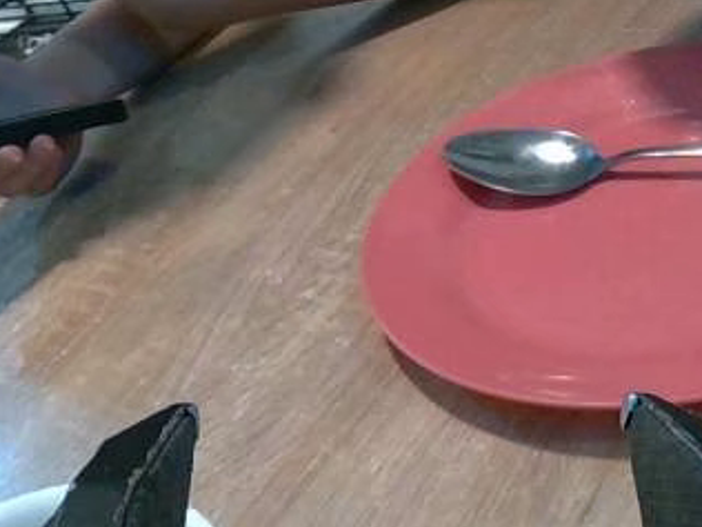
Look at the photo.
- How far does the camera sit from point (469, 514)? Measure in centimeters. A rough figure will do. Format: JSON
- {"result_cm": 24}
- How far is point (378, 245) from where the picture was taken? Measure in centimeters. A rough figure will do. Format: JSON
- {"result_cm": 34}
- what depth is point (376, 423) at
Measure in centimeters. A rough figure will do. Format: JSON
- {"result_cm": 28}
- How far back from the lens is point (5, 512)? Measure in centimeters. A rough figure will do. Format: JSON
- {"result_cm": 23}
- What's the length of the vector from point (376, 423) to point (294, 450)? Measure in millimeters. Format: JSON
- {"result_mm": 28}
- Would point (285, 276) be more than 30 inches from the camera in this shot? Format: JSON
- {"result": false}
